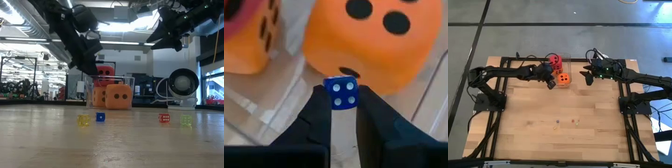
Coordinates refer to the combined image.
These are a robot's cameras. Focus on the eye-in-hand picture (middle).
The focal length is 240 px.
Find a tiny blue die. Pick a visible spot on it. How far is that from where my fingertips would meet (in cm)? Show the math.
Where the fingertips would meet: pixel (334, 97), depth ~ 11.0 cm
Tiny blue die: pixel (341, 92), depth ~ 10.0 cm
Forward = object depth - fingertip depth = 10.0 - 11.0 = -1.0 cm
Right of the fingertips ~ 0.2 cm
Down from the fingertips ~ -0.4 cm
Straight-line distance = sqrt(forward**2 + right**2 + down**2) = sqrt((-1.0)**2 + 0.2**2 + (-0.4)**2) = 1.1 cm
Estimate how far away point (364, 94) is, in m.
0.093
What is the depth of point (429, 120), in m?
0.246
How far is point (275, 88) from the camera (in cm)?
24.8
